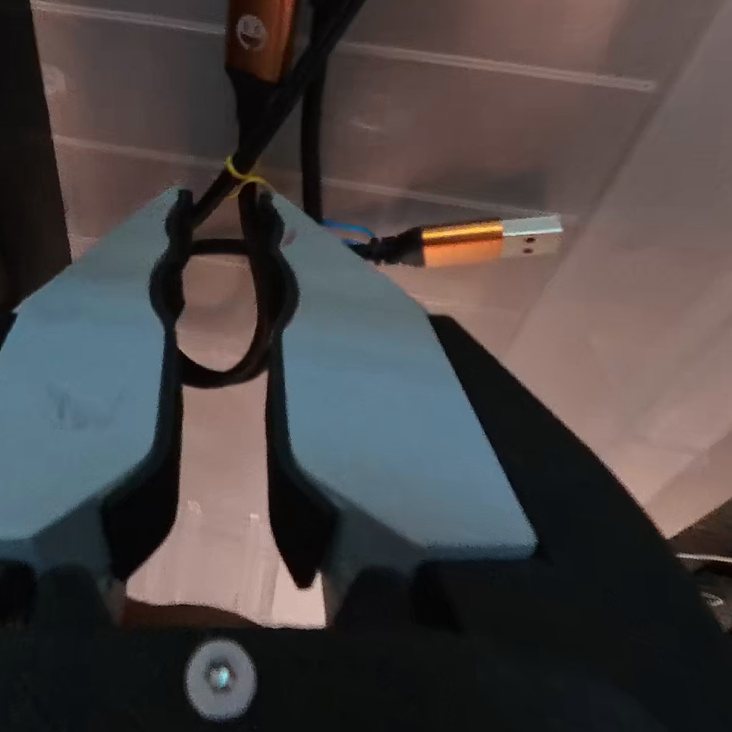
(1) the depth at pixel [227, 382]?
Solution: 18.3 centimetres.
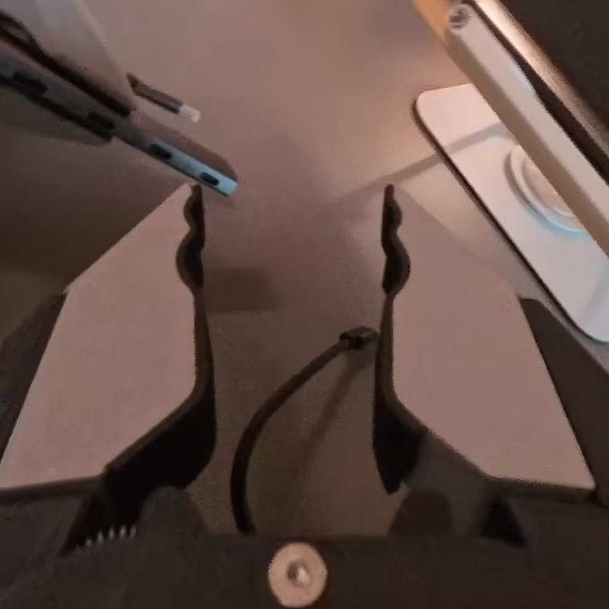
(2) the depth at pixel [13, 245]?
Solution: 20.3 centimetres.
